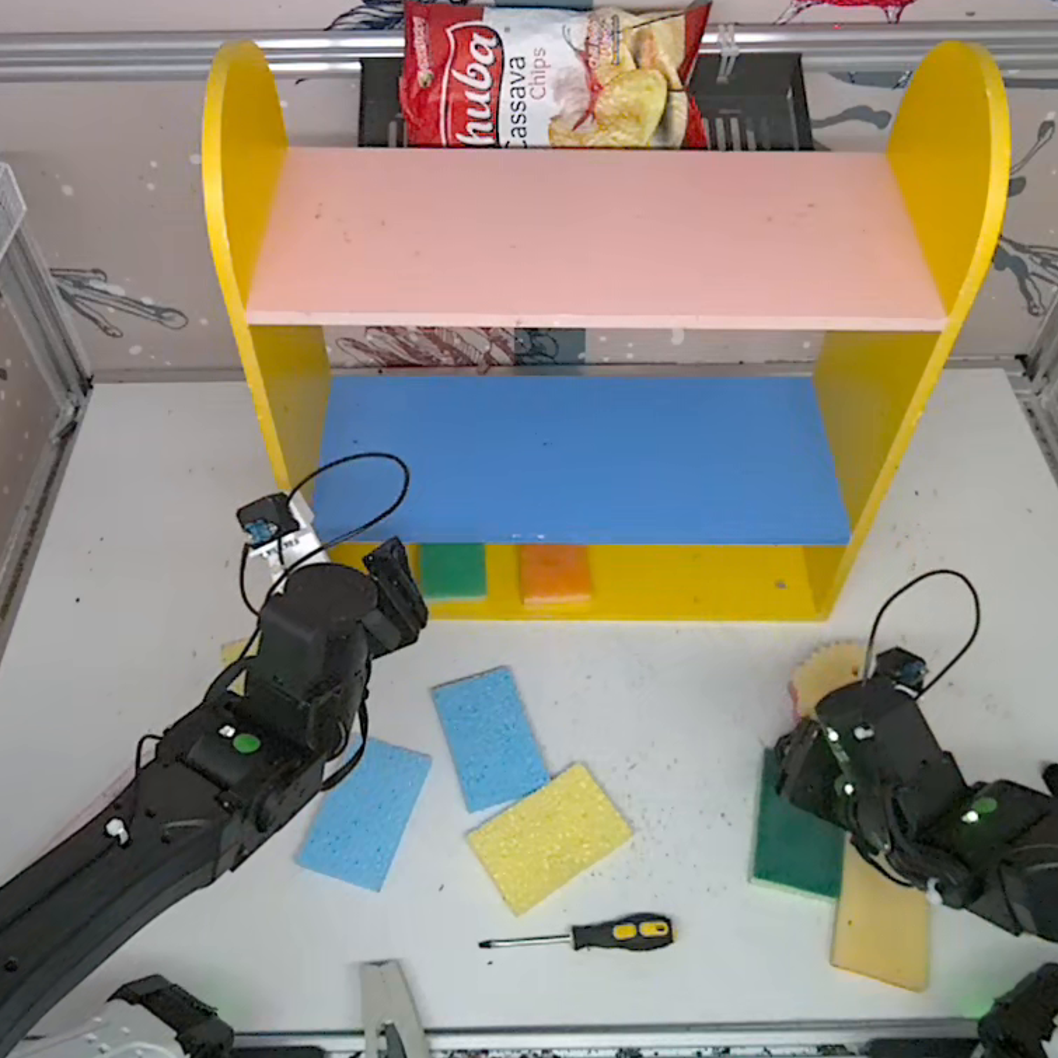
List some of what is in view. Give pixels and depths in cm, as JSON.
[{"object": "grey metal bracket", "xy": [387, 997], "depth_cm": 77.7}, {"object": "red cassava chips bag", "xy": [477, 77], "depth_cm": 88.4}, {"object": "yellow cellulose sponge", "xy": [552, 833], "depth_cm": 87.0}, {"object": "black yellow screwdriver", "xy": [631, 931], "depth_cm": 81.0}]
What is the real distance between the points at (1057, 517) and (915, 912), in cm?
48.8
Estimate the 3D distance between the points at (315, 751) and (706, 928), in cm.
40.4
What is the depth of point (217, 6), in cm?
93.6
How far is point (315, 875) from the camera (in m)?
0.856
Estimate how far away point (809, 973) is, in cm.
80.7
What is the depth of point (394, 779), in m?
0.901
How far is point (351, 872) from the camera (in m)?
0.849
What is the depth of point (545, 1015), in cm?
78.3
